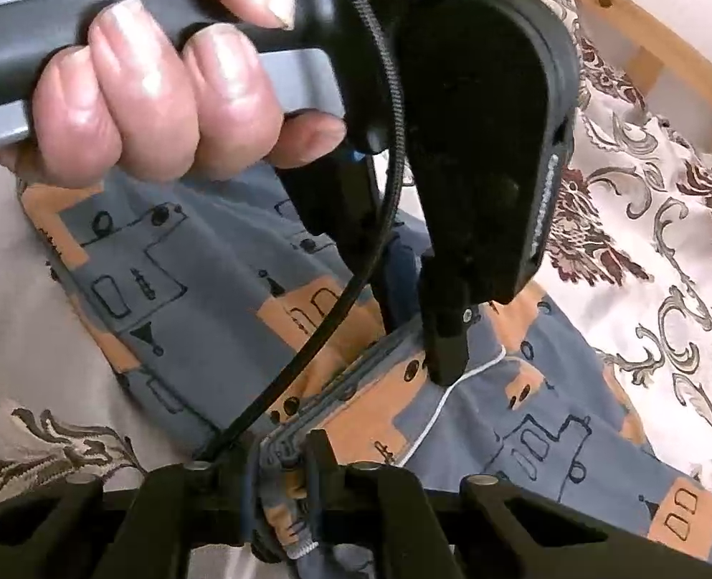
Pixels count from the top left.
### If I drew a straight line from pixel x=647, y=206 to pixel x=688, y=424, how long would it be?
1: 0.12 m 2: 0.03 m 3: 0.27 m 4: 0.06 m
3

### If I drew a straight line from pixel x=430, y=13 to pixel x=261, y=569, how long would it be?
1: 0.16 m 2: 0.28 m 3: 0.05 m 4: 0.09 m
1

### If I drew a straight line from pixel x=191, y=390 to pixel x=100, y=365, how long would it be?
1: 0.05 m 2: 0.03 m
2

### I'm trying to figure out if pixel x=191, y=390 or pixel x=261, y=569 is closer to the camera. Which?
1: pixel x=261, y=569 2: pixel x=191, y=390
1

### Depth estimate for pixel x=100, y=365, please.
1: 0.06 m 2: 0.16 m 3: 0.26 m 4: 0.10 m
2

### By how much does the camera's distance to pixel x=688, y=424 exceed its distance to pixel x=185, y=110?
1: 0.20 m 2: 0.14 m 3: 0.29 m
1

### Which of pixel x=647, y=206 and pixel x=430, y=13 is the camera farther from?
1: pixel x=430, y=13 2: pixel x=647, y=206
2

